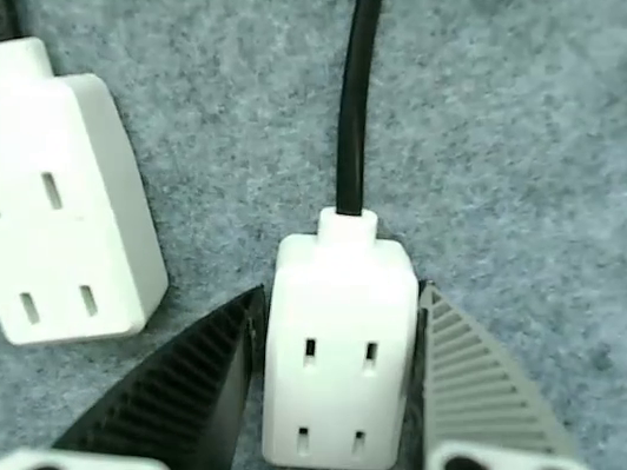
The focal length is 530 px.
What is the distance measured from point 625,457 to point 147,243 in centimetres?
13.0

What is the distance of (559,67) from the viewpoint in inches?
3.88

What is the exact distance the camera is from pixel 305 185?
107mm

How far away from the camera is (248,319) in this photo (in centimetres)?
11.0

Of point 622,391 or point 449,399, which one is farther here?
point 622,391

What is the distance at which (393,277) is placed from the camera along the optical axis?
10.1 cm

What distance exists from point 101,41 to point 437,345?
0.273 ft

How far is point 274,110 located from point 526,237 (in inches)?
2.29

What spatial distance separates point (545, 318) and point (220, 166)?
0.258 ft

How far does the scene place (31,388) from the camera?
0.127 m

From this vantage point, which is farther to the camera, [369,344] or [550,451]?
[369,344]

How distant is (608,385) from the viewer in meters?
0.129

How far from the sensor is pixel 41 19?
3.66 inches

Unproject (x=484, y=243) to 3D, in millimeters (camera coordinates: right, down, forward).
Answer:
(36, 2, 113)

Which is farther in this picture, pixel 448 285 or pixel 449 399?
pixel 448 285

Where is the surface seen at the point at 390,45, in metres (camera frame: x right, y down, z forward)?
(0.014, -0.034, 0.096)

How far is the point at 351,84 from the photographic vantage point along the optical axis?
0.095m
